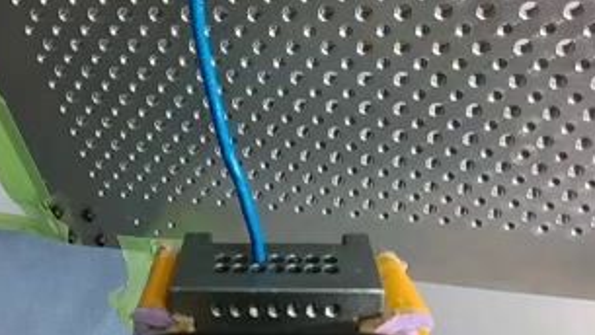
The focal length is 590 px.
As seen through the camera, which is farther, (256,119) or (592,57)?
(256,119)

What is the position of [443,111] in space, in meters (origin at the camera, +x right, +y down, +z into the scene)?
(0.084, -0.032, 0.342)

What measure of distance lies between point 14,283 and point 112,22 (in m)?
0.401

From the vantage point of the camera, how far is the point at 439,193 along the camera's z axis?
1.255 feet

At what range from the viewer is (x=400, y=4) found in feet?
0.996

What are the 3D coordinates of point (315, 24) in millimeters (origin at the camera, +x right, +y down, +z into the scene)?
(9, -77, 319)

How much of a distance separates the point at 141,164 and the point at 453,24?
0.235 metres

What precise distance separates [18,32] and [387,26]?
0.227m

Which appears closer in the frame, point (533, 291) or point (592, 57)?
point (592, 57)

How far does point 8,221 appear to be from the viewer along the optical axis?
1.652 ft

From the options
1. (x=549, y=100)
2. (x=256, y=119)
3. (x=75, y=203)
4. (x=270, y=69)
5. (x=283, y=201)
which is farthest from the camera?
(x=75, y=203)

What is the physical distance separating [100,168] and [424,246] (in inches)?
9.55

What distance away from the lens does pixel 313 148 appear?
380 mm

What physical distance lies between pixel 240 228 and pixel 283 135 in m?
0.102

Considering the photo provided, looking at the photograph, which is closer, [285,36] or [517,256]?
[285,36]

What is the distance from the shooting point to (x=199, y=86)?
1.188ft

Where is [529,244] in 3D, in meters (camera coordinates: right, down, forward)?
(0.152, 0.051, 0.394)

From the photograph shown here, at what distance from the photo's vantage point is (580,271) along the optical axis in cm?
39.8

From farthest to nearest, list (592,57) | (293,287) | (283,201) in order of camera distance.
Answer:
(283,201), (592,57), (293,287)

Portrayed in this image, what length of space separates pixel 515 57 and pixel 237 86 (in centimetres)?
15.6

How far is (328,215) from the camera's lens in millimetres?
417

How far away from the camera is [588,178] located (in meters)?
0.348

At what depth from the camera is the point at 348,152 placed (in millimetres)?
376
